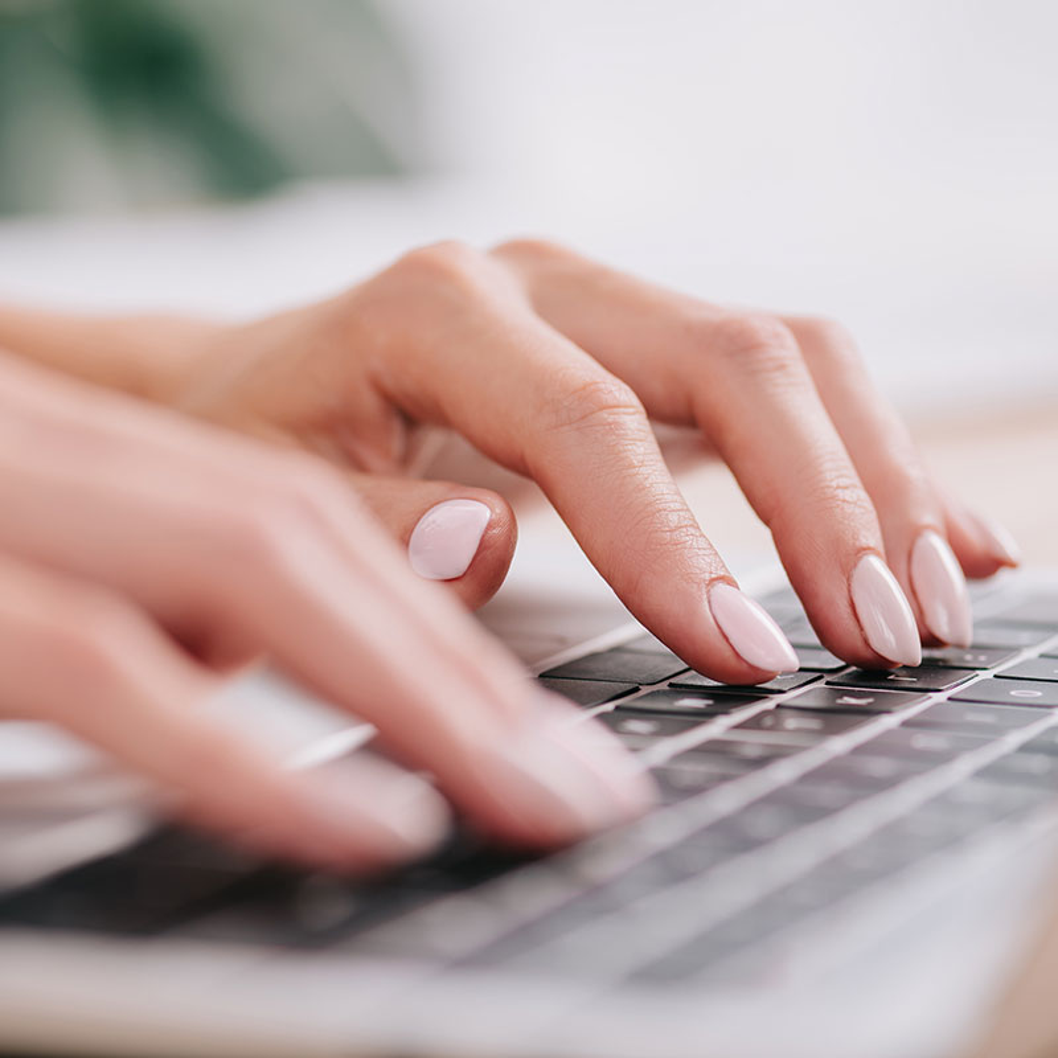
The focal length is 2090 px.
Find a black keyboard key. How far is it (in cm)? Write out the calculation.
Location: (745, 688)
Opposite edges: (669, 685), (819, 677)
Size in pixels = √((819 - 669)² + (685 - 677)²) = 150 px
Actual size ≈ 1.9 cm
Distance = focal length × actual size / size in pixels = 2090 × 1.9 / 150 = 26.5 cm
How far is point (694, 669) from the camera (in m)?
0.269
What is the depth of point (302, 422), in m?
0.347
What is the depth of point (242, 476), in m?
0.212
